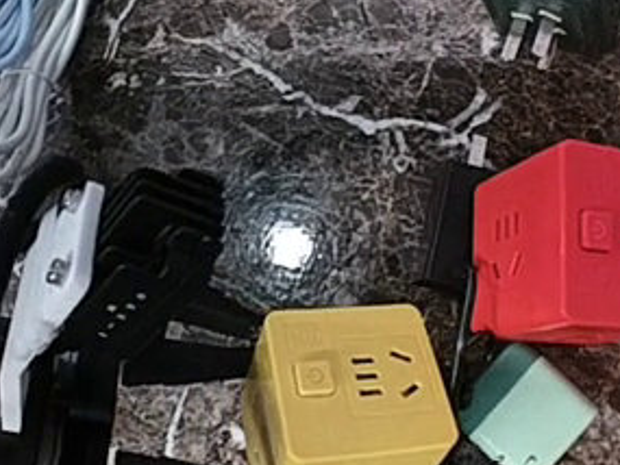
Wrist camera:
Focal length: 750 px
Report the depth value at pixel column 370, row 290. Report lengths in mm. 337 mm
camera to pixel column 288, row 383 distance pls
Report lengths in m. 0.242 m
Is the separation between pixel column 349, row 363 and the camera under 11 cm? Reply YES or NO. NO
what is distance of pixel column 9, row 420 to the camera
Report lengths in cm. 19.5 cm
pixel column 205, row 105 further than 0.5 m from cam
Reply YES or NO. NO
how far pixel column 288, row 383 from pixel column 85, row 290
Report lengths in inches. 3.7 in
